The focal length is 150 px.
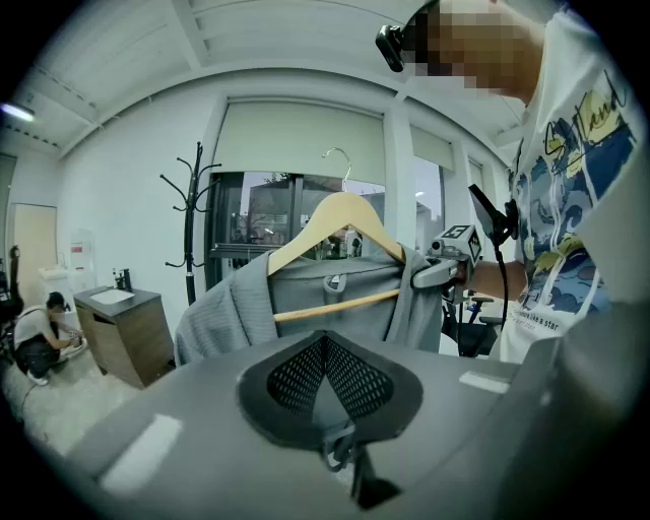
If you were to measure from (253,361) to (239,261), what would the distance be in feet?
4.386

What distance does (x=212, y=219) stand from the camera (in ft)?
3.685

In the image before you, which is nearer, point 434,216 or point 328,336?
point 328,336

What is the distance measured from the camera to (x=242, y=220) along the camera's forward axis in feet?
3.845

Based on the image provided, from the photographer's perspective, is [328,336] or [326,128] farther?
[326,128]

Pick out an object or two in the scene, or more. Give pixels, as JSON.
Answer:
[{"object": "hanger", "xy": [343, 217]}]

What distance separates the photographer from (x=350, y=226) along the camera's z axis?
0.202 meters

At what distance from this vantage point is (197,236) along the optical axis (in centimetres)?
101.1

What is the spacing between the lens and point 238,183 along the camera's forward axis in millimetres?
1121

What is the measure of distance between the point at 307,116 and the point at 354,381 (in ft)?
5.155

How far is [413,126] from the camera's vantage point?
110.5 centimetres

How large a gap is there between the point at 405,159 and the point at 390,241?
1.246 meters

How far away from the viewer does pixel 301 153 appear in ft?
3.418

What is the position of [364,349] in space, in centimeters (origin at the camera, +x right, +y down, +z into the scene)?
(2.2, 5.1, 7.6)

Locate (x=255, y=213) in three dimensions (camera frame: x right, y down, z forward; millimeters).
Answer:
(-573, -364, 1176)

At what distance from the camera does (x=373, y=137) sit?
1110mm

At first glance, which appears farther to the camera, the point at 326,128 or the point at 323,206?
the point at 326,128

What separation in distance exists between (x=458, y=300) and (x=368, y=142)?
4.516 ft
